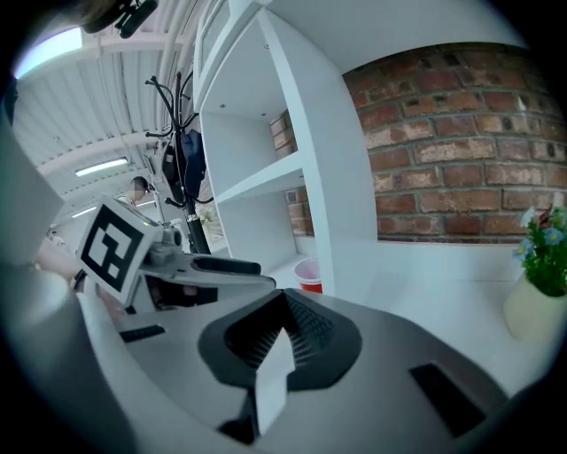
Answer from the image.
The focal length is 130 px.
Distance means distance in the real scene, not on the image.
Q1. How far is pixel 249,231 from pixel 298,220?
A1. Just about 0.253 metres.

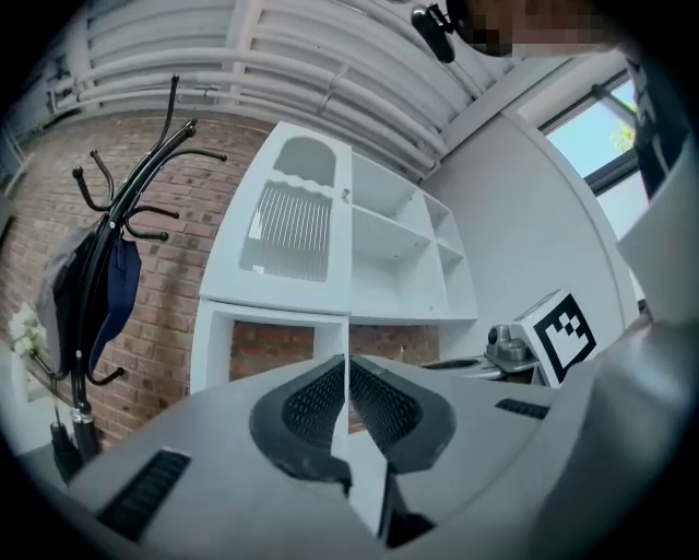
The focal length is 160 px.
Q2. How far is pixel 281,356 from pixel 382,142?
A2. Just about 1.507 metres.

